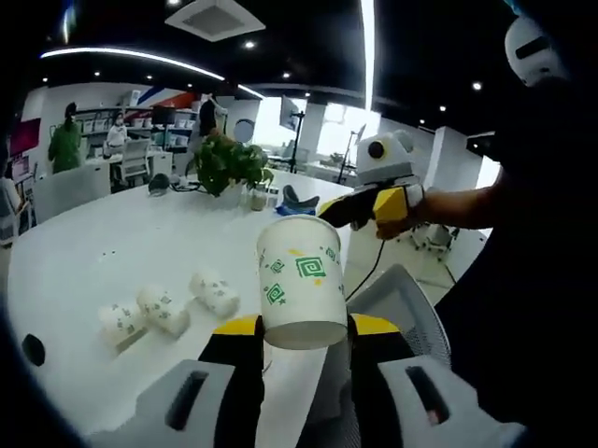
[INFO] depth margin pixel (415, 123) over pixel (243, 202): 12 feet
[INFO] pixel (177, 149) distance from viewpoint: 15 feet
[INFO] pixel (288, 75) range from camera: 13 feet
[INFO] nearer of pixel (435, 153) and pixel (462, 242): Pixel (462, 242)
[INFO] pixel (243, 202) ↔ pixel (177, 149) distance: 17 feet
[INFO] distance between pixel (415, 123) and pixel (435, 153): 4 feet
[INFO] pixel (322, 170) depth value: 11 feet
